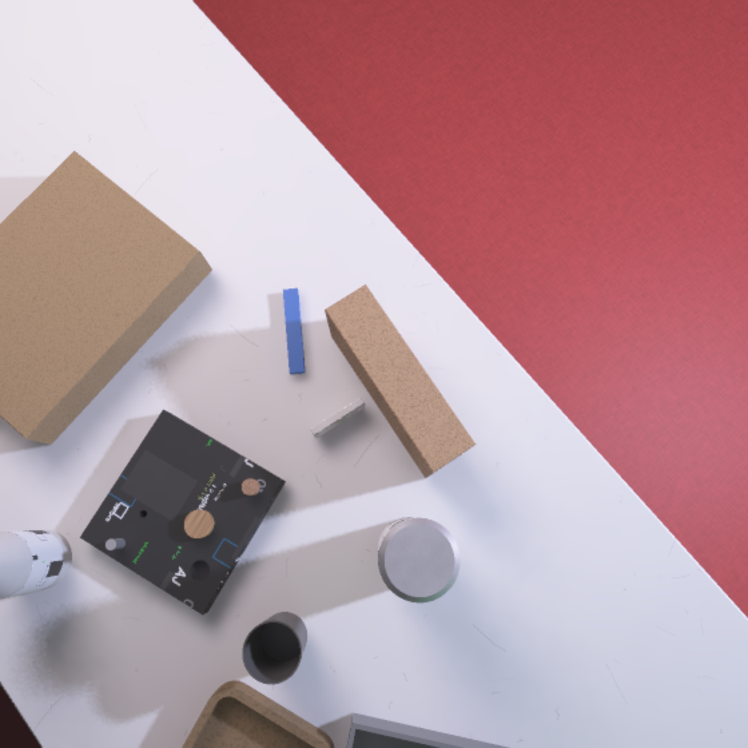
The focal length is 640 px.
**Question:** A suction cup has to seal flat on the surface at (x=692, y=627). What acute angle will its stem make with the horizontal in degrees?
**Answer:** 90

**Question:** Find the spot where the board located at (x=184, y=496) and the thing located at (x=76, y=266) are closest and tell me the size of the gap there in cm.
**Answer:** 6.0

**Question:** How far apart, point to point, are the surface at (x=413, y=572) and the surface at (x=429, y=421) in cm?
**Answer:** 11.9

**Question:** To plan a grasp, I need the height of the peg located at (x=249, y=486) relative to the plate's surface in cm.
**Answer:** 1.1

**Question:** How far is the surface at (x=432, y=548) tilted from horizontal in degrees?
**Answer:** 0

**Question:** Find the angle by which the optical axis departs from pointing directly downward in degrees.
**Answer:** 12

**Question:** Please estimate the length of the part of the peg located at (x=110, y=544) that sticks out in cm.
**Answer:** 1.9

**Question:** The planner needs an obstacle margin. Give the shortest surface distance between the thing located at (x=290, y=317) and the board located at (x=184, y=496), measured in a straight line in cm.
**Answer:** 8.2

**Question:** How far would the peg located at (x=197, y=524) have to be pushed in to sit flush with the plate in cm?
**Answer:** 0.8

